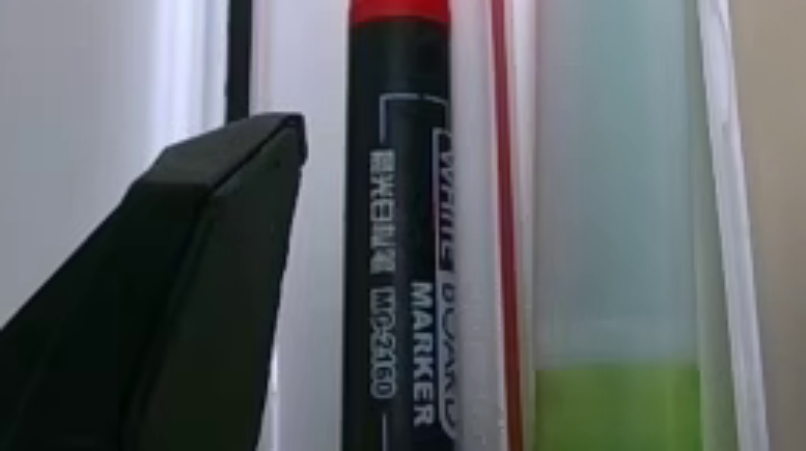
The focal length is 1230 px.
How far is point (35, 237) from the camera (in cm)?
17.8
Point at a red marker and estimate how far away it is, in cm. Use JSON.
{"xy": [406, 343], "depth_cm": 19.0}
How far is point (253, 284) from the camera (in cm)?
10.7
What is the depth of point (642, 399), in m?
0.183
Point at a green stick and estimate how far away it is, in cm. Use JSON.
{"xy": [617, 312], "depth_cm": 18.8}
